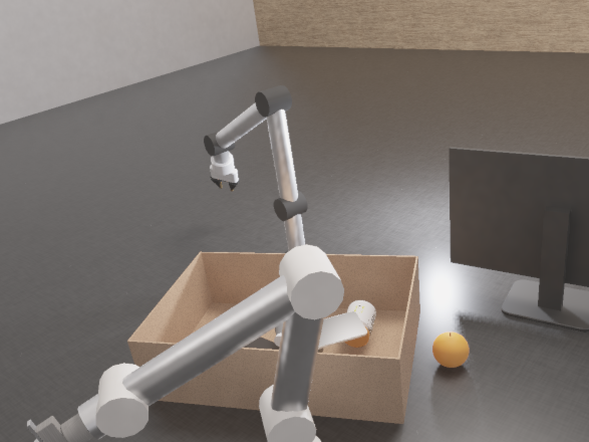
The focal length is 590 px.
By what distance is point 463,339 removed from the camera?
4.325 ft

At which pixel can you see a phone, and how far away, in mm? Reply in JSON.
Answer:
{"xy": [341, 329], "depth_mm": 1385}

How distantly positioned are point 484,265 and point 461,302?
0.380 ft

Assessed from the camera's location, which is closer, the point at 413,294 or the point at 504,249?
the point at 413,294

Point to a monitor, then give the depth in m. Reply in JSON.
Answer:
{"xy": [571, 228], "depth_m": 1.375}

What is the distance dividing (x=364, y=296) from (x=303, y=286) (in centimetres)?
66.2

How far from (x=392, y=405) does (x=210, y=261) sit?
687mm

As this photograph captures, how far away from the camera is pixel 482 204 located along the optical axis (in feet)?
4.838

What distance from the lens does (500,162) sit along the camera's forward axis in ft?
4.600

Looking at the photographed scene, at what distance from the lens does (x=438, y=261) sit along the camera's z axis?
5.771ft

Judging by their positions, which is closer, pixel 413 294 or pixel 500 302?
pixel 413 294

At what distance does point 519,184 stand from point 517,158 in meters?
0.066

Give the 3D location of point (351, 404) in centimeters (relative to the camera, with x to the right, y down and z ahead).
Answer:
(11.9, 38.1, 121.7)

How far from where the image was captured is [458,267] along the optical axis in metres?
1.714

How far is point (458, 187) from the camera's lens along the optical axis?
4.893 ft

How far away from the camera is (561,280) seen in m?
1.416

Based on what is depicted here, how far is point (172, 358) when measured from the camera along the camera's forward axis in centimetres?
102.1

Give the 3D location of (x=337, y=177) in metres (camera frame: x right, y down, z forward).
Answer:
(0.181, -0.182, 2.471)
